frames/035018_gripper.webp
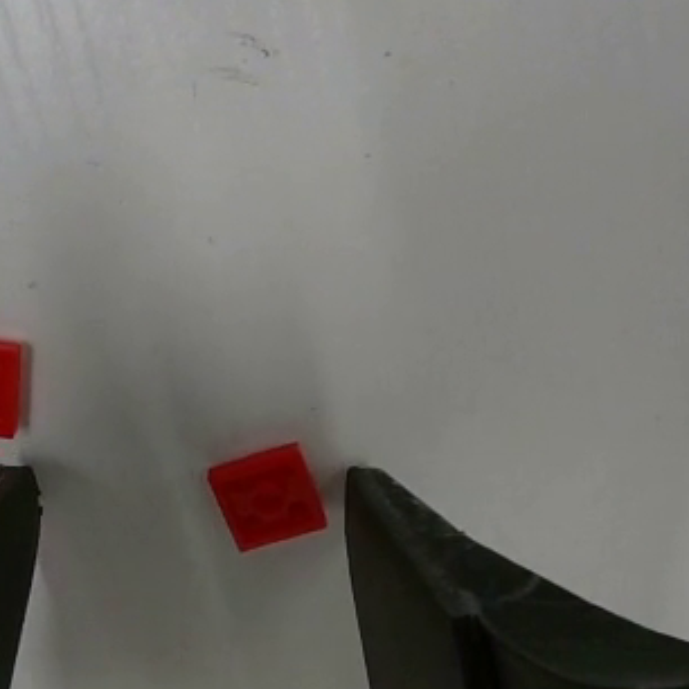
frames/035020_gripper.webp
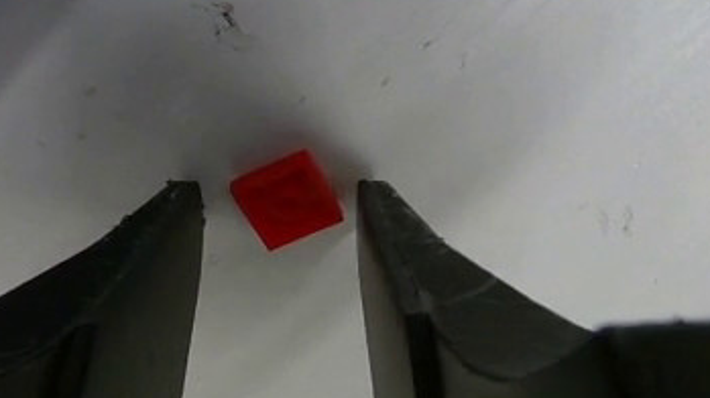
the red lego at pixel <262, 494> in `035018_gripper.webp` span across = 0.7 inches
